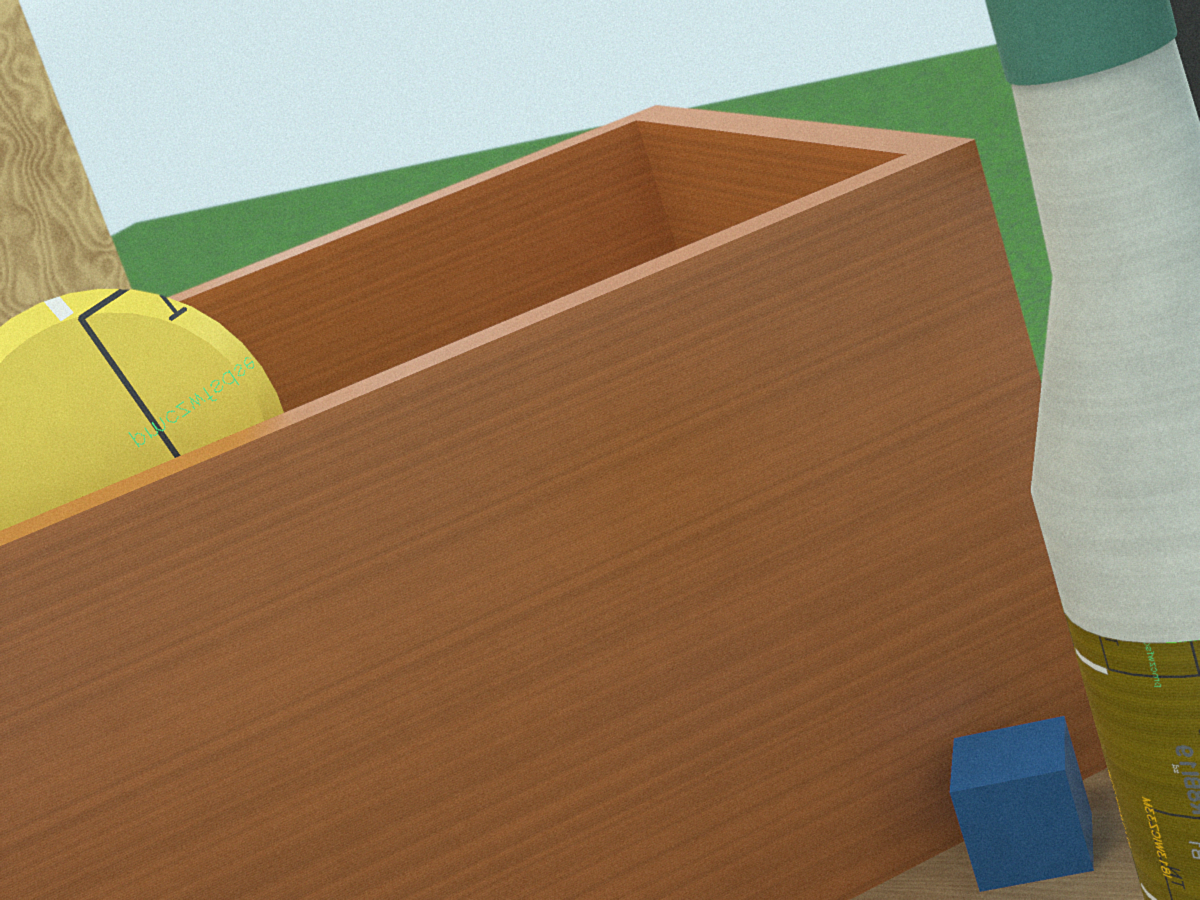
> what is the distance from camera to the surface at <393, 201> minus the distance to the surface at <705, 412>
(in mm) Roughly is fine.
My estimate is 5192 mm.
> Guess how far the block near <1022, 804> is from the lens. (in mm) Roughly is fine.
It's roughly 581 mm from the lens.
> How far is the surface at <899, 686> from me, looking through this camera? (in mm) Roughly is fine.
Depth: 602 mm.
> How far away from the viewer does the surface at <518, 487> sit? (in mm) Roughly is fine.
Depth: 555 mm.
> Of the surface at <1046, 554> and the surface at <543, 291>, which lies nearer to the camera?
The surface at <1046, 554> is closest.
